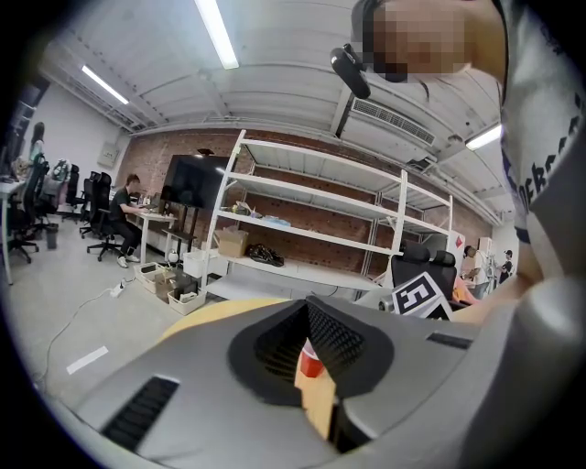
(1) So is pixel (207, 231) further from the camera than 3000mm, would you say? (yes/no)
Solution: no
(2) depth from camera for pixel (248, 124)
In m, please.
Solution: around 1.762m
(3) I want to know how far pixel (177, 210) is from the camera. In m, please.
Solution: around 1.720m
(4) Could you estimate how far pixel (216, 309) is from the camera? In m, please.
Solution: around 0.336m
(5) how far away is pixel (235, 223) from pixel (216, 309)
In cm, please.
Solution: around 162.5cm
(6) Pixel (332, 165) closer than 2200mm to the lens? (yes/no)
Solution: yes
